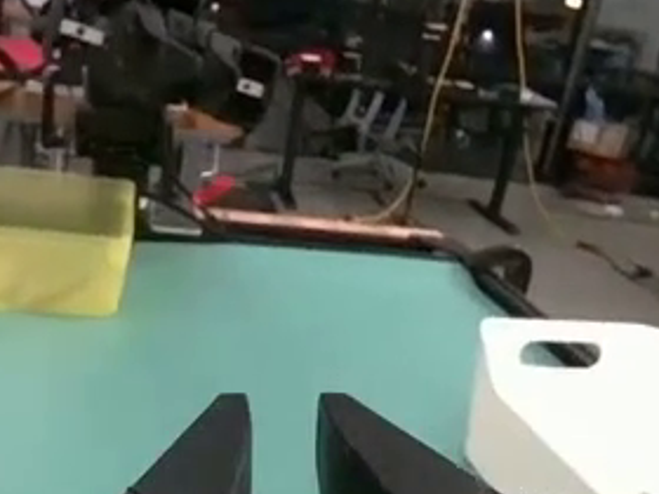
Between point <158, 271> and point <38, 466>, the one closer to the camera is point <38, 466>.
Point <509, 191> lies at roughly 435.7 centimetres from the camera.
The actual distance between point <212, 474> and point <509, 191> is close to 440.1 centimetres.
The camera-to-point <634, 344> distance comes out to 49.2 centimetres.
